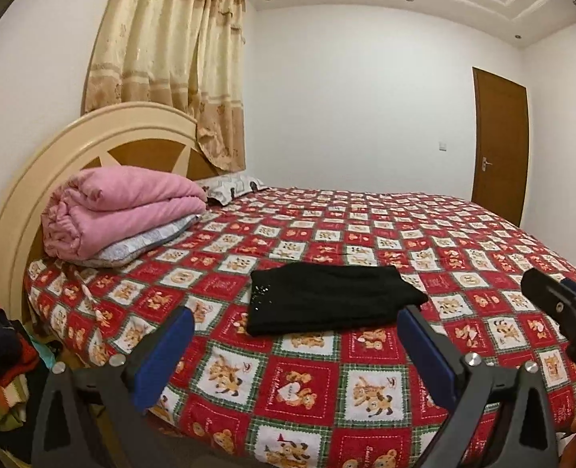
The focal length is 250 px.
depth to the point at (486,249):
61.4 centimetres
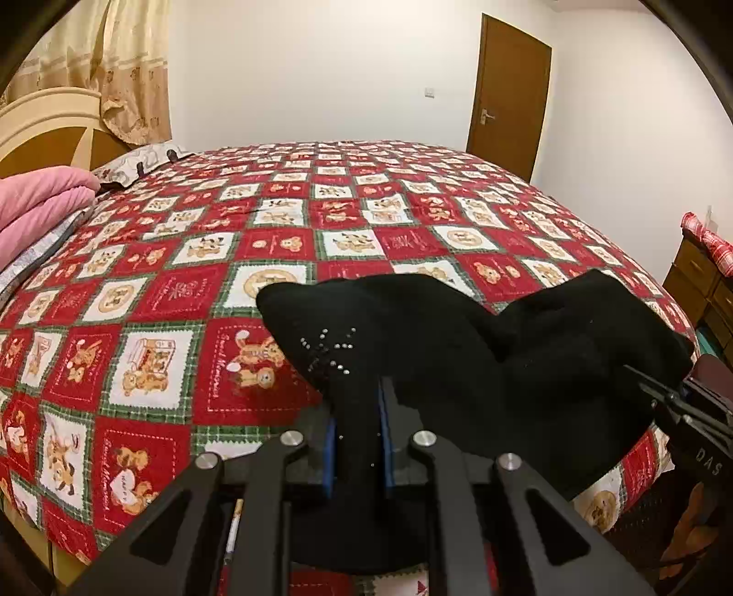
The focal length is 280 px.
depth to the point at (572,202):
193.0 centimetres
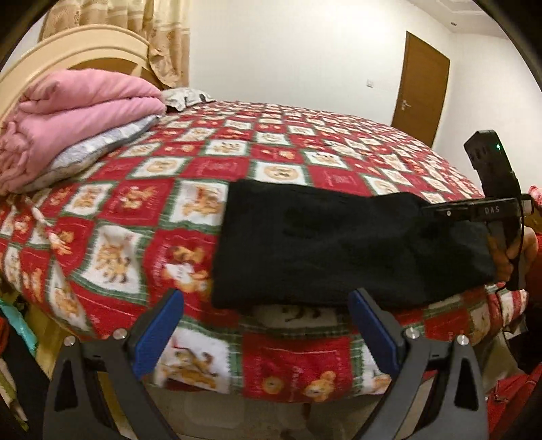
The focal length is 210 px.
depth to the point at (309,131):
59.6 centimetres
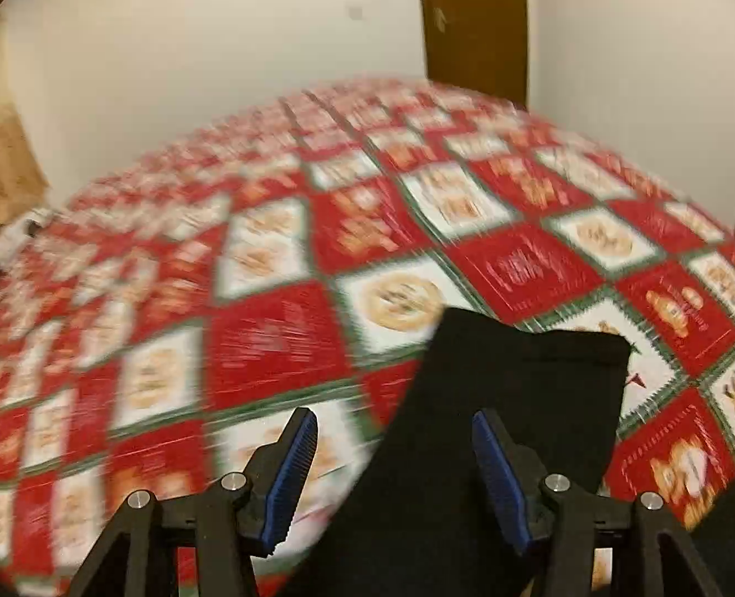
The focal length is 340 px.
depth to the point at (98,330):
27.6 centimetres
